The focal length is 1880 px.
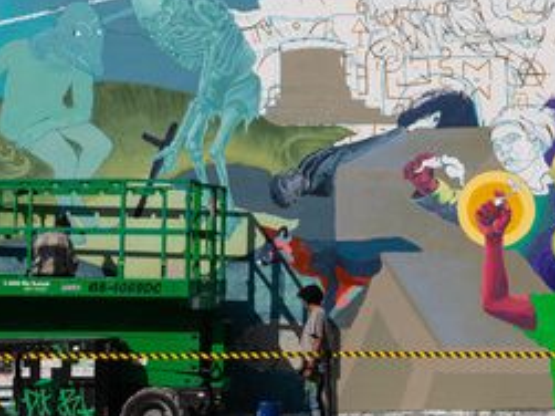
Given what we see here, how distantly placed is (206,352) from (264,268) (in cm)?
138

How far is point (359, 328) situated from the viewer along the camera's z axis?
19.9m

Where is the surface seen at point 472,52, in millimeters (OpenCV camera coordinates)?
(2051, -1647, 19768)

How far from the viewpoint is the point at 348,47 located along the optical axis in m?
20.0

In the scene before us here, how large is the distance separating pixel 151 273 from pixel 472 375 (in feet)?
11.7

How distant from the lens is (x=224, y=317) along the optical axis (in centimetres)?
1997

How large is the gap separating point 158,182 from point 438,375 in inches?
141

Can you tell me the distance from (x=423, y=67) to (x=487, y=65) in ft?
2.23

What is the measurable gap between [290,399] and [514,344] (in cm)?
243

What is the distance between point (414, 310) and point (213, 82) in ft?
10.6

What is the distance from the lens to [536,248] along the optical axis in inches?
769

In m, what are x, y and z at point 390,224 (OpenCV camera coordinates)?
(1.19, 0.18, 19.80)

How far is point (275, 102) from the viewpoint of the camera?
2003 centimetres

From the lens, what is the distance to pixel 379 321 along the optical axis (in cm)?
1984

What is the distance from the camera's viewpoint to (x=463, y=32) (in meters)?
19.8

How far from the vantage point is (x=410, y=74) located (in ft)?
65.1

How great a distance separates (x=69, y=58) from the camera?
66.8 ft

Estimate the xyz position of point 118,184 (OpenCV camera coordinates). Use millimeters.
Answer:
(-1551, -229, 18643)
